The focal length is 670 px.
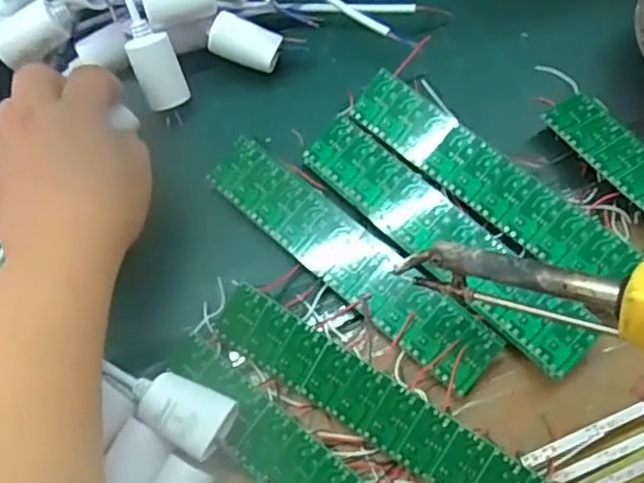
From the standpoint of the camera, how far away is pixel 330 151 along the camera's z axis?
41.8 cm

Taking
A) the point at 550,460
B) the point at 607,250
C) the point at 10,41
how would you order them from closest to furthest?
1. the point at 550,460
2. the point at 607,250
3. the point at 10,41

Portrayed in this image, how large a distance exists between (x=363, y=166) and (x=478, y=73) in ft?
0.351

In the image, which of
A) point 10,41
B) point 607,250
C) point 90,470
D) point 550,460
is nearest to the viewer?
point 90,470

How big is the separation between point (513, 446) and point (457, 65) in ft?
0.809

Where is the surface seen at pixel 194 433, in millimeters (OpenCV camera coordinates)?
(-64, 97, 338)

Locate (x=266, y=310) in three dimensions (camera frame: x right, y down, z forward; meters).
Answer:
(-0.031, 0.038, 0.373)

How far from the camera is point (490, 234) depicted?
378 mm

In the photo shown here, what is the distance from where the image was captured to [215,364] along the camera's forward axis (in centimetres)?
37.0

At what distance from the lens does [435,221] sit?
1.270 feet

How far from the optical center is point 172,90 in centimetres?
44.2

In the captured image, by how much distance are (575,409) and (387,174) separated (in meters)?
0.172

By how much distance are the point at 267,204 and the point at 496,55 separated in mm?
185

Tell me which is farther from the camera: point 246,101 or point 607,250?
point 246,101

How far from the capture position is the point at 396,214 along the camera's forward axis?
1.297ft

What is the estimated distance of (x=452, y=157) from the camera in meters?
0.398

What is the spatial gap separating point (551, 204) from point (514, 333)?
77 mm

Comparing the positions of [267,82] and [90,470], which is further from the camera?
[267,82]

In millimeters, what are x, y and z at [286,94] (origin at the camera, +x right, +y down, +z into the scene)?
(-23, -99, 457)

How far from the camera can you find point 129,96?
44.6 centimetres

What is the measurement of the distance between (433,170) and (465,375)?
0.124 m

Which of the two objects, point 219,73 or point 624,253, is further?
point 219,73

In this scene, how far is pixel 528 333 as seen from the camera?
356 millimetres
